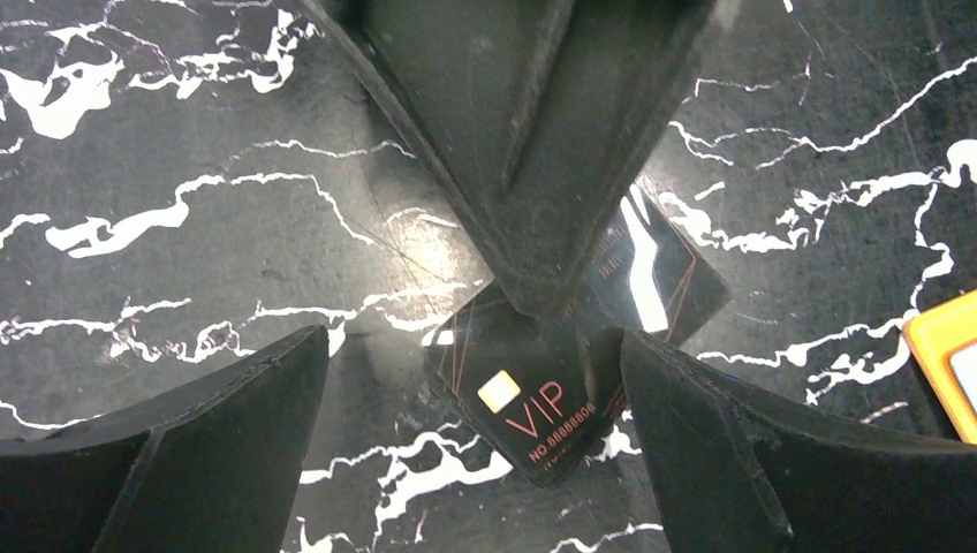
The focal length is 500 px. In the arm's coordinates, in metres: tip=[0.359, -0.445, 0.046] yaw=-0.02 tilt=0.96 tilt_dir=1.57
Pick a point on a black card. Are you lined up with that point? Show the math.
Black card: at (523, 371)
Where the gripper would land if lowered vertically: (472, 339)
Offset right in the image ≈ 0.015 m
Offset up in the image ≈ -0.010 m
Image right, in the arm's axes = (cos(yaw), sin(yaw)) = (cos(-0.02), sin(-0.02)) = (1.000, -0.020)
Image up, in the arm's axes = (-sin(yaw), cos(yaw)) = (0.020, 1.000)
Move = offset right × image right + offset up × image up = 0.015 × (1.000, -0.020) + (-0.010) × (0.020, 1.000) = (0.015, -0.010) m
New position = tip + move = (0.359, -0.445) + (0.015, -0.010) = (0.374, -0.455) m
Distance to move = √(0.015² + (-0.010)²) = 0.018 m
Lined up (within 0.02 m)? 0.018 < 0.02, so yes
